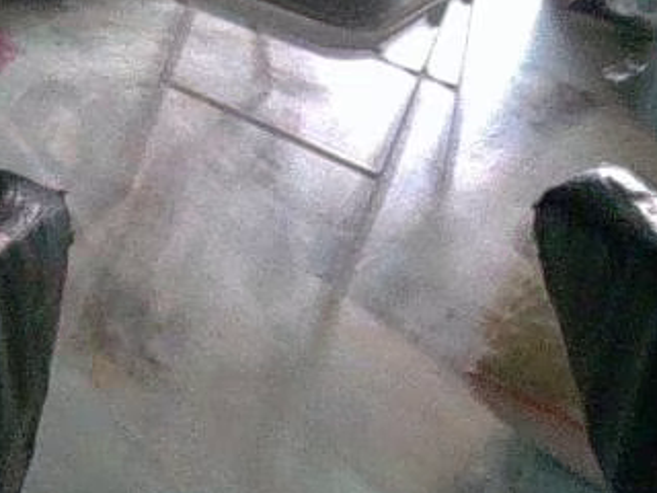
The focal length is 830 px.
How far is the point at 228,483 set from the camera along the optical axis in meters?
1.019

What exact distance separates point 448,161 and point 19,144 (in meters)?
0.790

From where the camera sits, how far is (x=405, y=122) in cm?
120.4

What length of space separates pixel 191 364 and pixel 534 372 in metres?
0.588

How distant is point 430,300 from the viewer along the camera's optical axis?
1.306 m

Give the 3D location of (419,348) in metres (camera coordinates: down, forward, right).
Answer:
(0.141, 1.232, 0.126)

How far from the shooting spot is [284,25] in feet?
3.524

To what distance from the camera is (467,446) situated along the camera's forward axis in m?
1.121

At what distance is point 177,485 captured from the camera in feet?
3.291

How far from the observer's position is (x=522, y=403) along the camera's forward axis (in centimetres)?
65.6

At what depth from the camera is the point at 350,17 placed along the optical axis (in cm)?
107.7

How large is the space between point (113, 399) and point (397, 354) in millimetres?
398

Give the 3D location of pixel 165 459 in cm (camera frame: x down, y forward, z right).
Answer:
(25.3, 102.4, -19.8)

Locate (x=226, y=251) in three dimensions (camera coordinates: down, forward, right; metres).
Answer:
(0.007, 1.316, -0.161)

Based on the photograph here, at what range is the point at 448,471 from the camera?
1.089m
